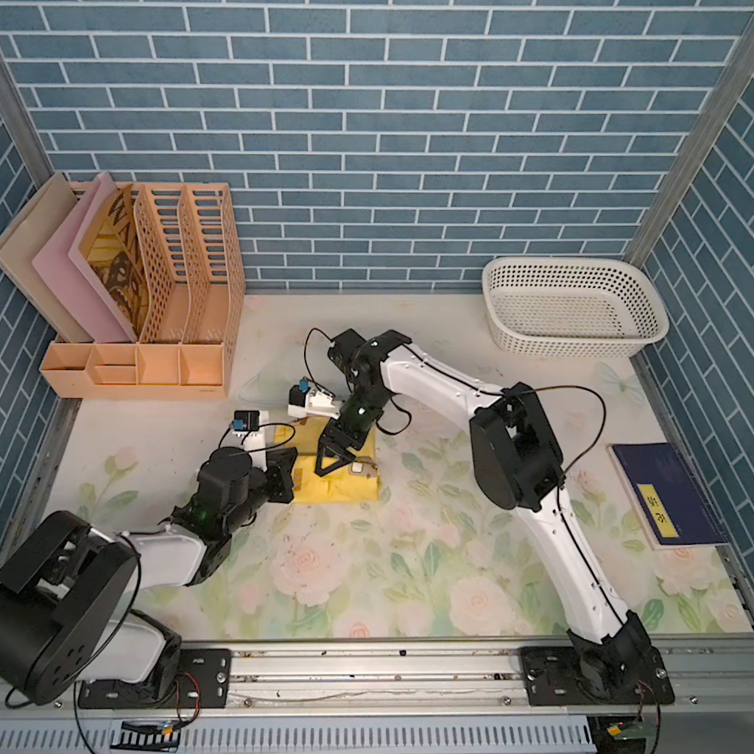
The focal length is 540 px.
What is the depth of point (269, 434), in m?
0.814
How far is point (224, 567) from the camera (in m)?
0.853
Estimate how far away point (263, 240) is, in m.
1.173
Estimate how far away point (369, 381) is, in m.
0.799
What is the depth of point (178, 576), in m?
0.635
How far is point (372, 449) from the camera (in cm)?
97.9
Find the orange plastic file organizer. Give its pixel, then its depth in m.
(190, 342), 1.088 m
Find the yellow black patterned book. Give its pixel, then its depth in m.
(113, 247), 1.006 m
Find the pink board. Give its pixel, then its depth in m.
(65, 264), 0.872 m
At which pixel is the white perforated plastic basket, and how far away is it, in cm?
(537, 309), 120.0 cm
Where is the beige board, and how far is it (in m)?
(15, 252), 0.883 m
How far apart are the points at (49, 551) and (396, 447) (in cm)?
63.0
